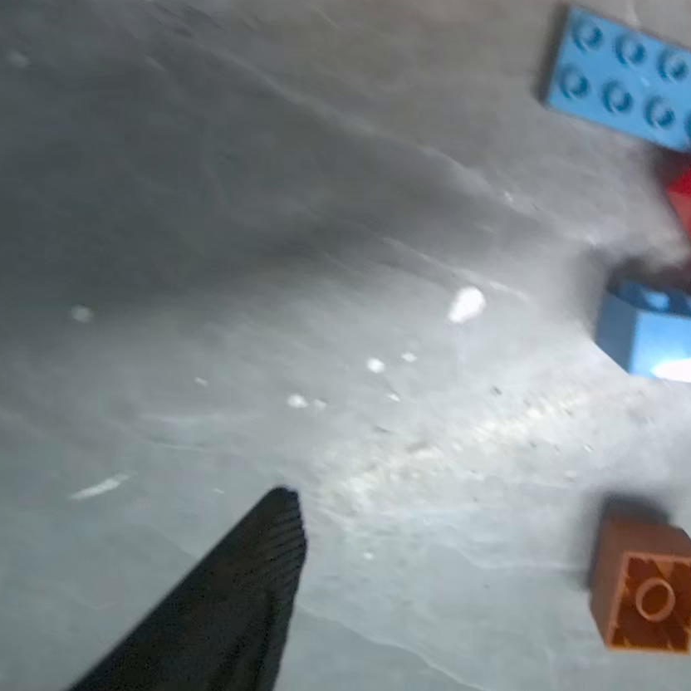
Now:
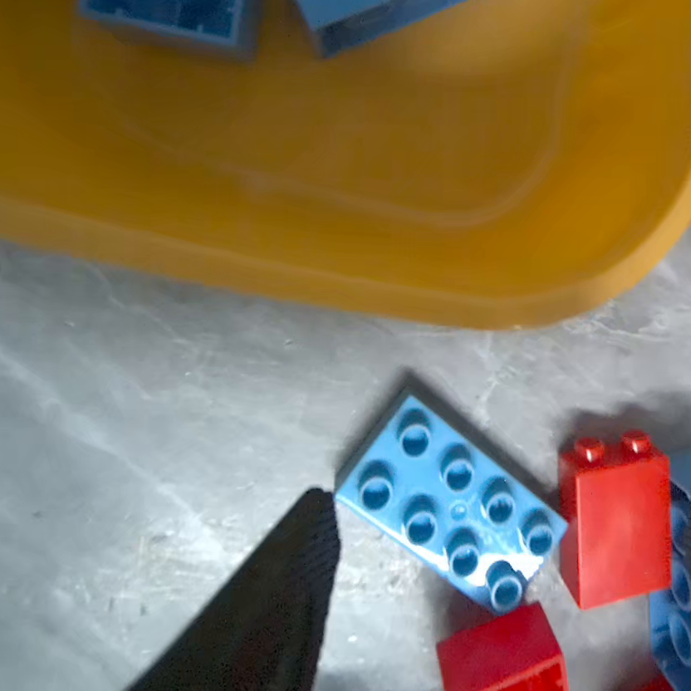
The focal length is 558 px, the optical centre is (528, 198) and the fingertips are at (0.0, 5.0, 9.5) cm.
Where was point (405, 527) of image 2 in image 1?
[608, 107]
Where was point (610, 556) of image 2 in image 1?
out of view
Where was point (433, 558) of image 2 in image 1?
[637, 127]
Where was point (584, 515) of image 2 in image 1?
out of view
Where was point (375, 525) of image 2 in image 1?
[586, 112]
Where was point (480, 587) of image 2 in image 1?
[683, 136]
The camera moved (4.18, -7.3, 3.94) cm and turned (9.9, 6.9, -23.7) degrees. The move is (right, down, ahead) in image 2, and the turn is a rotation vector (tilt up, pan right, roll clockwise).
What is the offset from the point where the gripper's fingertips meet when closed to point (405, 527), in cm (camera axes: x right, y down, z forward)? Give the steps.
Match in image 1: (608, 107)
Lens distortion: small, but non-square pixels can throw off triangulation
Estimated depth ≈ 15.3 cm
Right of the camera ≈ -3.4 cm
Down from the camera ≈ 8.4 cm
From the fingertips = (right, down, depth) - fingertips = (-3.4, 8.4, 15.3) - (0.0, 5.0, 9.5) = (-3.4, 3.4, 5.8) cm
If I closed now, would that point be between the fingertips? no
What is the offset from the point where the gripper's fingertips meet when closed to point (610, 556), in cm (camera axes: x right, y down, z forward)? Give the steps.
Match in image 1: out of view, so can't triangulate
Estimated depth ≈ 16.9 cm
Right of the camera ≈ 2.5 cm
Down from the camera ≈ 10.2 cm
From the fingertips = (right, down, depth) - fingertips = (2.5, 10.2, 16.9) - (0.0, 5.0, 9.5) = (2.5, 5.2, 7.4) cm
If I closed now, would that point be between the fingertips? no
